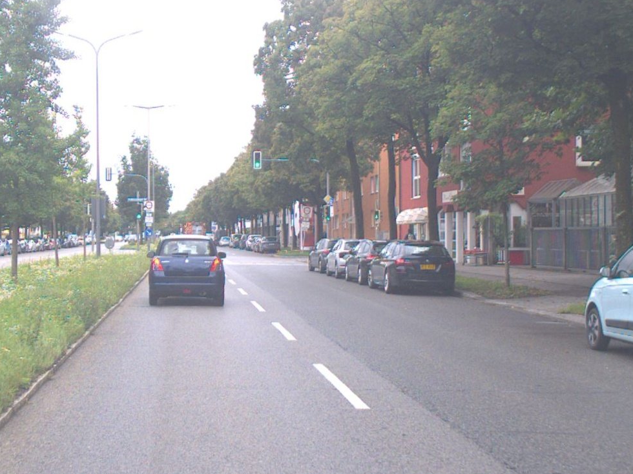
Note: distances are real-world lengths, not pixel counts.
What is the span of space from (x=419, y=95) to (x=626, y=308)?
19.8 metres

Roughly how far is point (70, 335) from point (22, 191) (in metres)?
10.0

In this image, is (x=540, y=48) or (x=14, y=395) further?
(x=540, y=48)

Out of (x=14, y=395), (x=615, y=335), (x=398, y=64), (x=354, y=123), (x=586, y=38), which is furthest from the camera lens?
(x=354, y=123)

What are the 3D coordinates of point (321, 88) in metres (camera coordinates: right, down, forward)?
(0.18, -4.90, 36.17)

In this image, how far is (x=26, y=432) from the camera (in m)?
8.00

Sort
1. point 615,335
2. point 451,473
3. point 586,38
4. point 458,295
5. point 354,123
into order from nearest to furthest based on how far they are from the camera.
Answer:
point 451,473 → point 615,335 → point 586,38 → point 458,295 → point 354,123

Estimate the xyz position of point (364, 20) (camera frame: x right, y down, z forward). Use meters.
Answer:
(1.54, -6.73, 34.29)

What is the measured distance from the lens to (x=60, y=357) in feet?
38.1

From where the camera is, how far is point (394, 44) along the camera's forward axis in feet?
119

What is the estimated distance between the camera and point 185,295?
21.6 m

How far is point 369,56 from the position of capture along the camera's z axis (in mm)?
37510

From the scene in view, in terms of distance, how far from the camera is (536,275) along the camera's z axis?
35.4 m

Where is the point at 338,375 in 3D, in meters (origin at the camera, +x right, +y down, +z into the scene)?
(0.25, 1.50, 11.97)

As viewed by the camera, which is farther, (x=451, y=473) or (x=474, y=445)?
(x=474, y=445)

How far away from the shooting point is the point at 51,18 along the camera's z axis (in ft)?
75.2

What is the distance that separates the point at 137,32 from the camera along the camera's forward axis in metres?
47.3

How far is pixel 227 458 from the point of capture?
729 cm

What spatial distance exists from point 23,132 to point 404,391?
14505 millimetres

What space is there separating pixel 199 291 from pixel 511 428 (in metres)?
13.6

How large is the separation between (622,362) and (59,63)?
14.8m

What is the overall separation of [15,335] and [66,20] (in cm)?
1349
